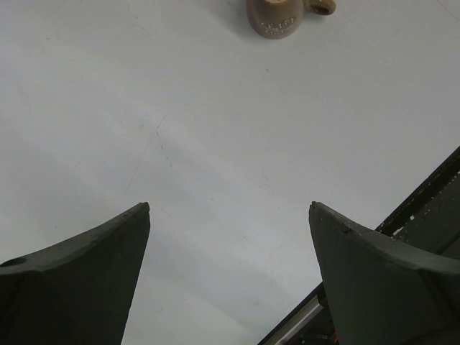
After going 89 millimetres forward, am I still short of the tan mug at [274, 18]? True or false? True.
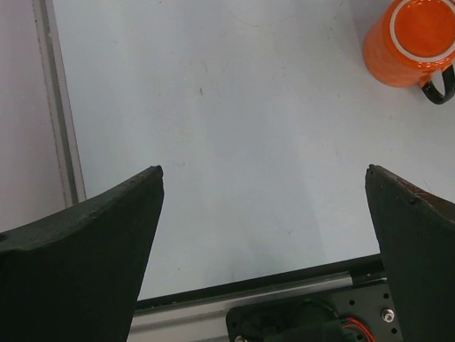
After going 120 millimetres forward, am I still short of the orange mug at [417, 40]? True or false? True.
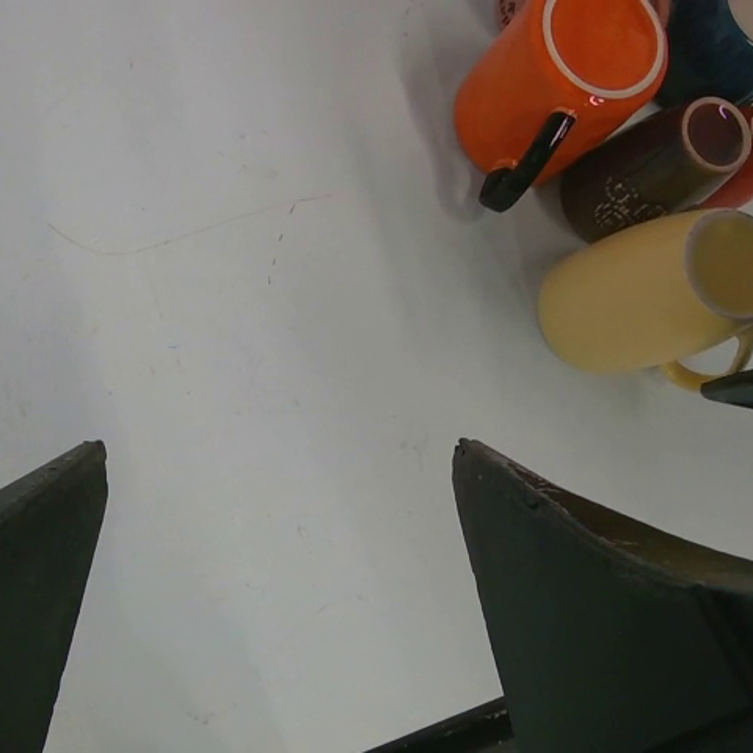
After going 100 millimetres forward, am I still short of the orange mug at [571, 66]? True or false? True.
